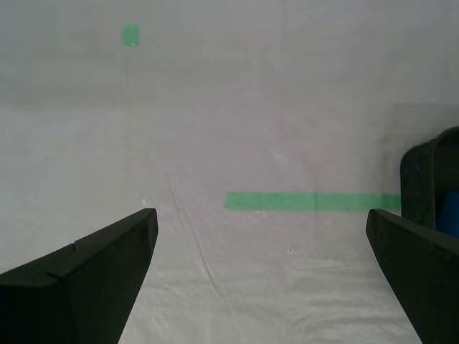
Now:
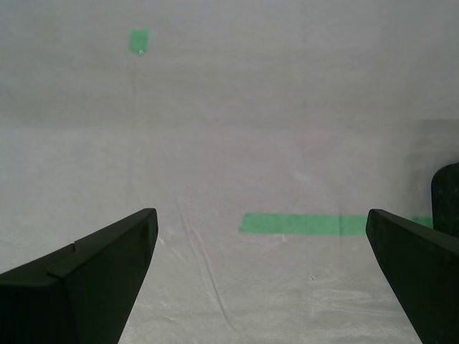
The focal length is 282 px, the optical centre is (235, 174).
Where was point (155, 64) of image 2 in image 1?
[146, 55]
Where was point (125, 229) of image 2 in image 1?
on the gripper
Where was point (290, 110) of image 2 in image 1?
[271, 97]
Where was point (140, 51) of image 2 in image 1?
[133, 44]
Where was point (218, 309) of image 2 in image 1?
[206, 277]
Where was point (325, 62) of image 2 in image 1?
[304, 52]
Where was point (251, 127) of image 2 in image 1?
[234, 113]
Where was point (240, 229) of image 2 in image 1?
[225, 206]
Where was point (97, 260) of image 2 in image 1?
on the gripper
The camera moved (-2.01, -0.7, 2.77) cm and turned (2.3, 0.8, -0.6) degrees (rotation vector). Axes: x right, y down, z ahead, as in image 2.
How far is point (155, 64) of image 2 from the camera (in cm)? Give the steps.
Match in image 1: (146, 55)
Lens distortion: small
Without the rotation = (146, 55) rotated by (-2.3, -0.8, 0.6) degrees = (144, 67)
Disparity in x = 144 − 155 = -11 px
Pixels from centre = 144 − 235 = -91 px
Depth = (focal length × move right − pixels from centre × move ahead) / disparity = (282 × (-2.01) − (-91) × 2.77) / (-11) = (-566.82 − (-252.07)) / (-11) = -314.75 / (-11) = 28.6 cm
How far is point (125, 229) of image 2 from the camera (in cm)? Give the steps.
Match in image 1: it moves with the camera, so can't triangulate
Depth by eye ≈ 8.3 cm
